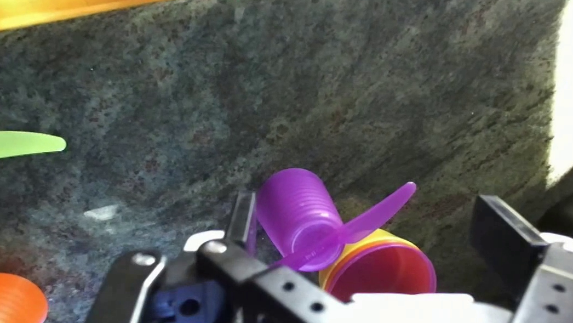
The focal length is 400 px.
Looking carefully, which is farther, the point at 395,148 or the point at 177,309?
the point at 395,148

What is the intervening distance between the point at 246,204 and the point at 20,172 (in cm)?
28.8

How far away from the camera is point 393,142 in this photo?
1.367 feet

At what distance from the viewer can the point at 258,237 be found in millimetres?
416

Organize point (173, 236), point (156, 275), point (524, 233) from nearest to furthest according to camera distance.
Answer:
point (156, 275) < point (524, 233) < point (173, 236)

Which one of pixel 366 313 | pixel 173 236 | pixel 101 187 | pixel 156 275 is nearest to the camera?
pixel 366 313

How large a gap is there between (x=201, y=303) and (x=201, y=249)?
0.64 inches

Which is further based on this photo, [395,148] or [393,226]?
[393,226]

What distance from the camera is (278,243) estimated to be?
13.10 inches

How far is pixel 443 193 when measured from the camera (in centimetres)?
45.3

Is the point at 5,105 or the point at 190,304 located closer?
the point at 190,304

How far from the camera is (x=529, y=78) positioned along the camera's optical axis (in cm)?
43.0

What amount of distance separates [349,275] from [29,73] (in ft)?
1.173

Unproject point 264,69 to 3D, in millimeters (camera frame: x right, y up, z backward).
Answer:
(-19, 82, -361)

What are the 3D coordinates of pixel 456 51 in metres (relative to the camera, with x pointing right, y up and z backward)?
(0.168, 0.109, -0.400)

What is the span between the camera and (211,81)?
0.354m

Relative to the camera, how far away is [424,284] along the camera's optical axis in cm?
42.4

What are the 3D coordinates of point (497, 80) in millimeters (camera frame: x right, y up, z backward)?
(220, 84, -422)

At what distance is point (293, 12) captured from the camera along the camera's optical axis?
351 millimetres

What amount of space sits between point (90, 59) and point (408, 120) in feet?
0.979

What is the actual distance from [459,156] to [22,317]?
44.9cm

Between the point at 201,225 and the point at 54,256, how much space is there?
13.5 centimetres

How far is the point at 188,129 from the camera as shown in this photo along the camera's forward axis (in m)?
0.362
